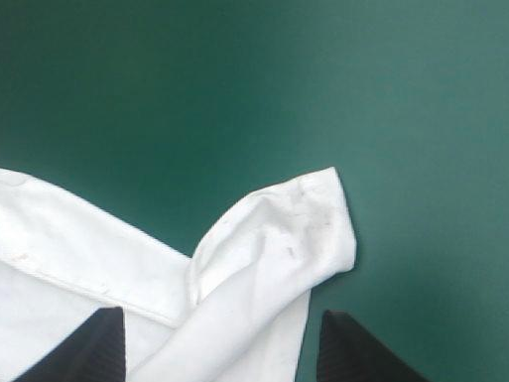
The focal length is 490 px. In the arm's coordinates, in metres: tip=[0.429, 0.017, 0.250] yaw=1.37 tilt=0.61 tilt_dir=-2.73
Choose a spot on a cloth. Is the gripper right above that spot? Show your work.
Cloth: pixel (9, 258)
Spot straight below the gripper: (326, 309)
Gap right in the picture ≈ -0.230 m
Gap up in the picture ≈ 0.026 m
Picture right, in the arm's axes = (cos(yaw), sin(yaw)) = (cos(1.37), sin(1.37)) = (0.199, 0.980)
Picture up, in the arm's axes = (-sin(yaw), cos(yaw)) = (-0.980, 0.199)
Move = gap right * picture right + gap up * picture up = -0.230 * (0.199, 0.980) + 0.026 * (-0.980, 0.199) = (-0.071, -0.220) m
New position = tip + move = (0.429, 0.017) + (-0.071, -0.220) = (0.358, -0.203) m
Distance to move = sqrt((-0.071)^2 + (-0.220)^2) = 0.231 m
Lined up (within 0.02 m)? 0.231 >= 0.02, so no
